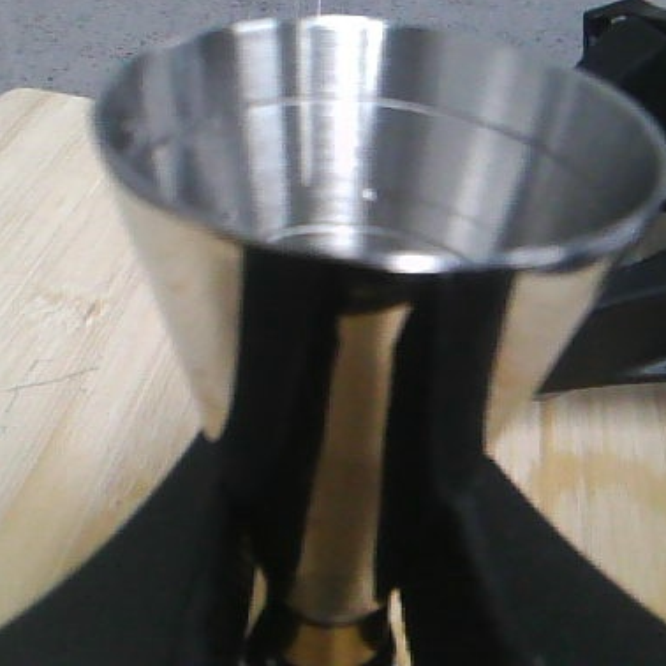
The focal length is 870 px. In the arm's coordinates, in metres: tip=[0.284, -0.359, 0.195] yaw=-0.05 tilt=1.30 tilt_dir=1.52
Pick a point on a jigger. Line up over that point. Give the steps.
Jigger: at (383, 215)
Going straight down, the gripper lands at: (332, 454)
Error right in the image ≈ 0.004 m
Error up in the image ≈ 0.001 m
Image right, in the arm's axes = (cos(yaw), sin(yaw)) = (cos(-0.05), sin(-0.05)) = (0.999, -0.050)
Image up, in the arm's axes = (-sin(yaw), cos(yaw)) = (0.050, 0.999)
Move = error right · image right + error up · image up = 0.004 · (0.999, -0.050) + 0.001 · (0.050, 0.999) = (0.004, 0.001) m
Target = tip + move = (0.284, -0.359) + (0.004, 0.001) = (0.288, -0.358) m
Distance to move = √(0.004² + 0.001²) = 0.004 m
Lined up before moving (within 0.02 m)? 0.004 < 0.02, so yes
